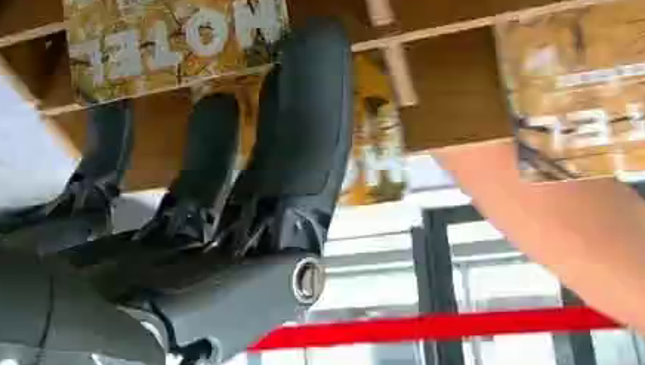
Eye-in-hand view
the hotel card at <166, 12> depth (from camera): 12.1 cm.
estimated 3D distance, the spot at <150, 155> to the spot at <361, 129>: 5.8 cm.
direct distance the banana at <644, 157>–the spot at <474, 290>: Banana not found.
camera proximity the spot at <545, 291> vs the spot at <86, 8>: The spot at <86, 8>.
